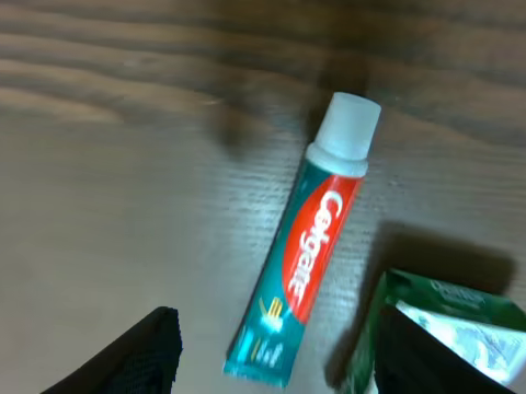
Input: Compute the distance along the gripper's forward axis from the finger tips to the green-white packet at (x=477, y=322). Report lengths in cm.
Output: 2.3 centimeters from the fingertips.
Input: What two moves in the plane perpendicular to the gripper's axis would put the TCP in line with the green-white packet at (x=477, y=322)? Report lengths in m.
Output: Move the gripper 0.076 meters to the right and 0.023 meters down.
